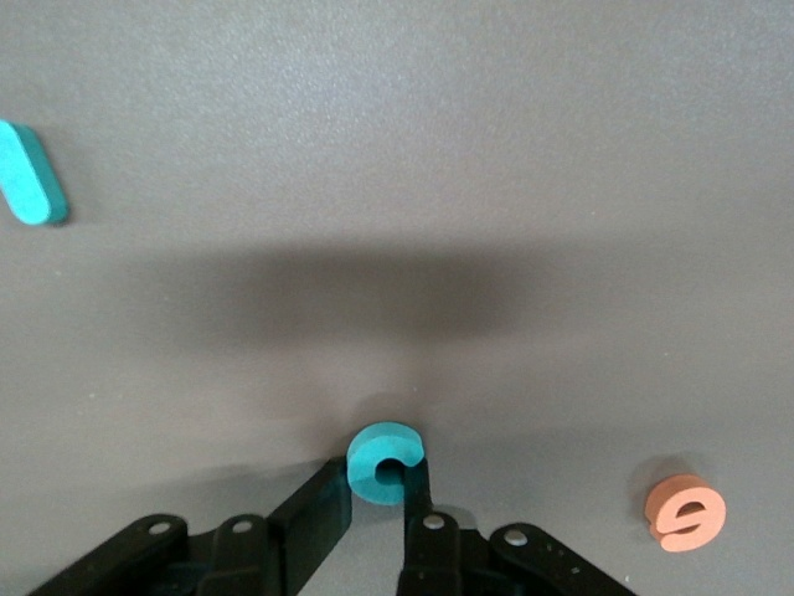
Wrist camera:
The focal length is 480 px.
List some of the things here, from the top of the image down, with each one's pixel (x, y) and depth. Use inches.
blue foam piece: [29, 184]; 4.6 in
blue foam piece: [376, 443]; 5.6 in
orange foam letter e: [684, 512]; 6.4 in

